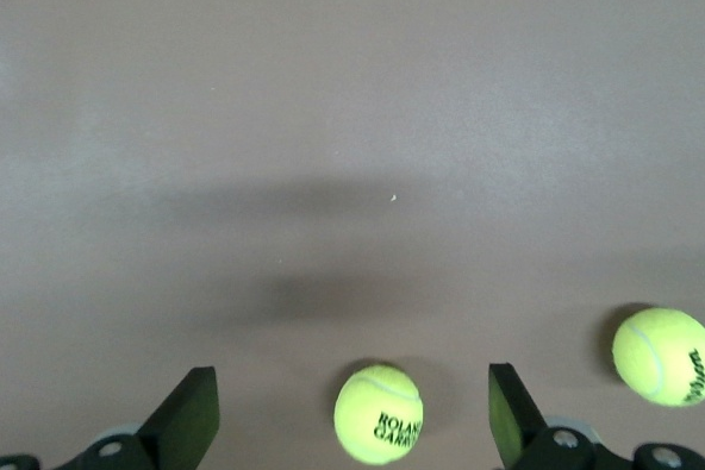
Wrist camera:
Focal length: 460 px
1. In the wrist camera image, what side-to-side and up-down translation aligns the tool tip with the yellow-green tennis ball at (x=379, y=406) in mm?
9 mm to the right, then 101 mm down.
